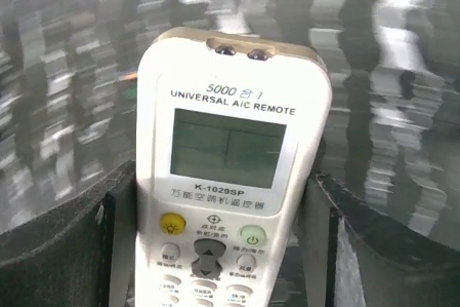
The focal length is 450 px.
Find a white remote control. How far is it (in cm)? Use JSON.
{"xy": [232, 89], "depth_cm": 11.0}
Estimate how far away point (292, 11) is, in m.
0.242
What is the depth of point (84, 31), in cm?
36.4
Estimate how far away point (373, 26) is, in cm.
21.6
